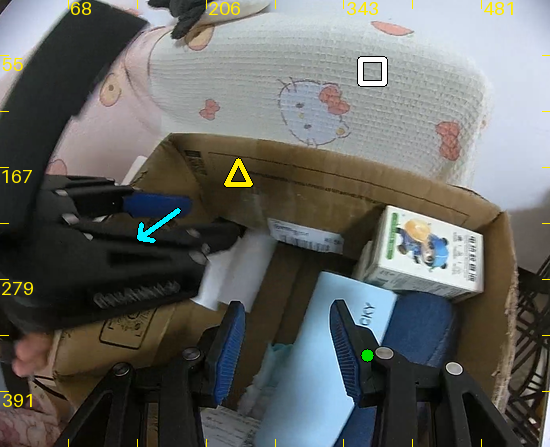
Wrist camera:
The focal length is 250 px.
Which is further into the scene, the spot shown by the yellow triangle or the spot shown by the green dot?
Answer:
spot shown by the yellow triangle
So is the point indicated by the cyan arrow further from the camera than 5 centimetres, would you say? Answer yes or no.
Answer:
yes
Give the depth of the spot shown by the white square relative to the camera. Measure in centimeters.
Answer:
23.2
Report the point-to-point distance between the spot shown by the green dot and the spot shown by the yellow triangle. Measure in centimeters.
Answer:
18.2
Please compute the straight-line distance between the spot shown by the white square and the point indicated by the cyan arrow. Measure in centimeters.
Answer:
29.2
